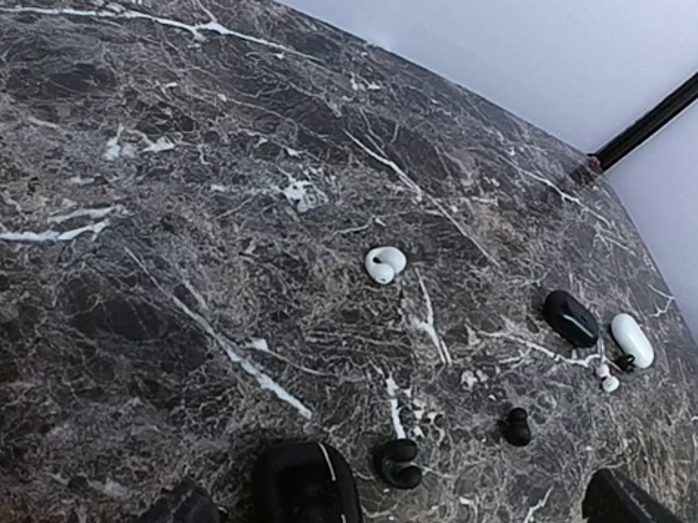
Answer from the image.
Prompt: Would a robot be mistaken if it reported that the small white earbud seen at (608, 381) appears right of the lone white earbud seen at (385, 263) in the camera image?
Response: no

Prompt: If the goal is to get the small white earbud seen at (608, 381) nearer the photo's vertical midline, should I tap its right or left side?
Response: right

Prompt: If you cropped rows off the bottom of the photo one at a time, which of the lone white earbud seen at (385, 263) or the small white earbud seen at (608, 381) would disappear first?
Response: the small white earbud

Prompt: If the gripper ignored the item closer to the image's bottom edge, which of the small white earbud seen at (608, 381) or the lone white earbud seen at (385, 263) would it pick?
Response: the lone white earbud

